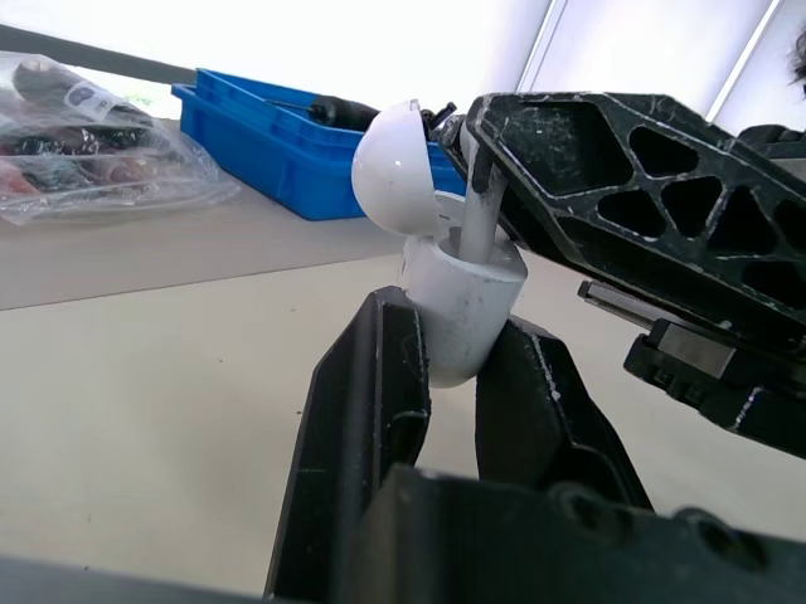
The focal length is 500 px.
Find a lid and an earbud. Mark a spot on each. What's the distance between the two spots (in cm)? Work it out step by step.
Lid: at (397, 165), depth ≈ 7.2 cm
Earbud: at (479, 214), depth ≈ 7.6 cm
Gap across the image ≈ 1.4 cm
Depth gap = 7.6 − 7.2 = 0.4 cm
Straight-line distance = √(gap across the image² + depth gap²) = √(1.4² + 0.4²) = 1.5 cm
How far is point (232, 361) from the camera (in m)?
0.245
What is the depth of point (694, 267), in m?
0.063
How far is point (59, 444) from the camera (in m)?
0.174
